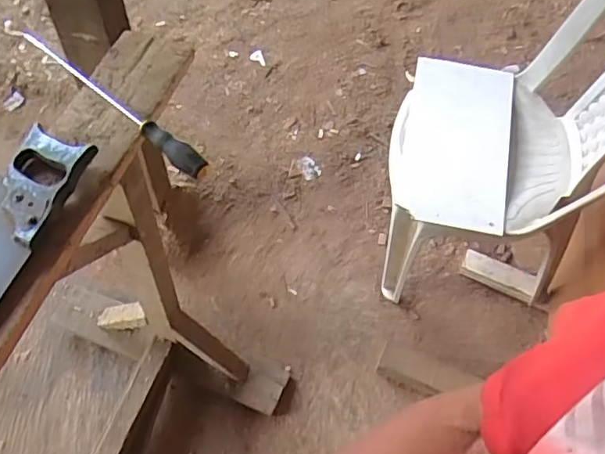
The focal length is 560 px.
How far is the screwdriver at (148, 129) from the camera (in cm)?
73.4
